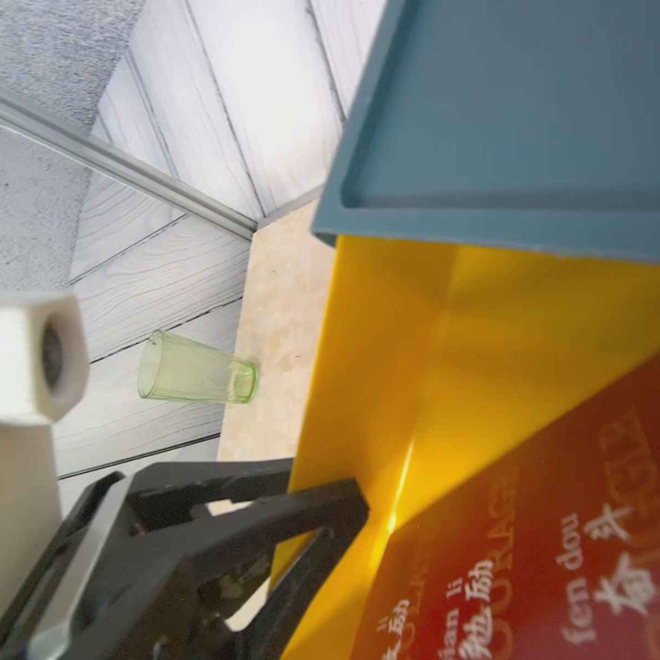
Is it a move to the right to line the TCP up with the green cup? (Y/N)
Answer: N
